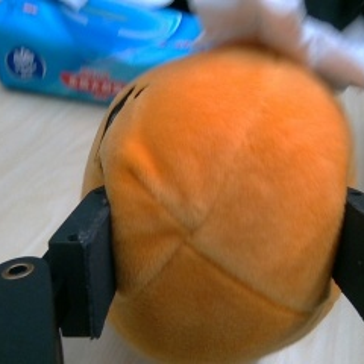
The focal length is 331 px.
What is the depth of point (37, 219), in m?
0.202
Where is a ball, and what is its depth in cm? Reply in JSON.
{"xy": [222, 205], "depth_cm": 7.3}
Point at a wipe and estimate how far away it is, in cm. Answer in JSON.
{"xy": [305, 35], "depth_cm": 9.7}
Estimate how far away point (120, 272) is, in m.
0.082
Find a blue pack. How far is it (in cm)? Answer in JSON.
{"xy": [93, 49], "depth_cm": 26.9}
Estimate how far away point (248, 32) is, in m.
0.084
